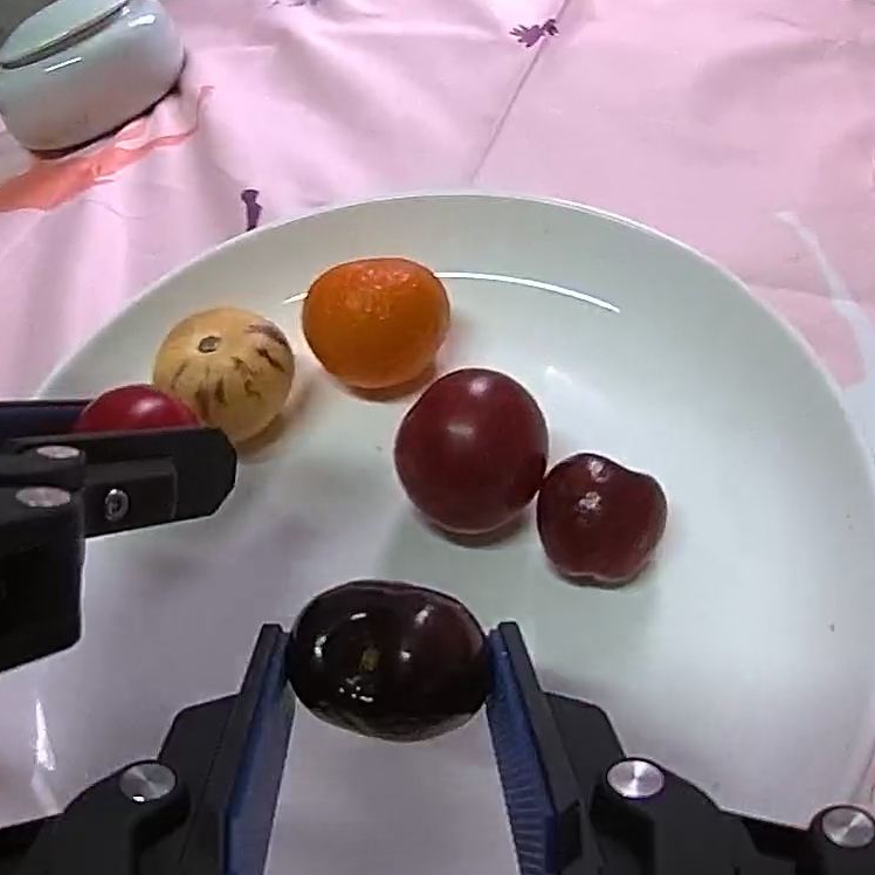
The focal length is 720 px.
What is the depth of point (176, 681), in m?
0.185
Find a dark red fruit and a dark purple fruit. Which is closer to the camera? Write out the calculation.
Dark red fruit: at (472, 441), depth ≈ 17.1 cm
Dark purple fruit: at (380, 658), depth ≈ 10.4 cm
Comparison: 10.4 < 17.1
Answer: dark purple fruit
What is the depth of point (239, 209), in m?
0.306
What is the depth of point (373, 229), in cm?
24.3
